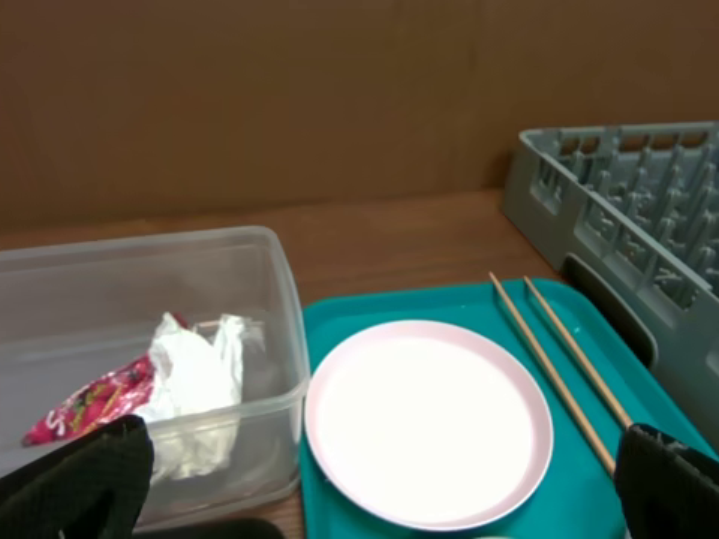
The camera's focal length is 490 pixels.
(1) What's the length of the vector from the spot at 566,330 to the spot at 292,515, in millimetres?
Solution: 302 mm
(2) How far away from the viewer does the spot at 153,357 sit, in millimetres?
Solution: 369 mm
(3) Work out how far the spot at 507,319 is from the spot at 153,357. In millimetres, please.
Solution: 312 mm
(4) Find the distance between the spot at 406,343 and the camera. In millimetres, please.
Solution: 431 mm
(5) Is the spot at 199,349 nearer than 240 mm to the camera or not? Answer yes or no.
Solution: no
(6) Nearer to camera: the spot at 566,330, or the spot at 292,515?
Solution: the spot at 292,515
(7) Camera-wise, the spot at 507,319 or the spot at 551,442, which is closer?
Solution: the spot at 551,442
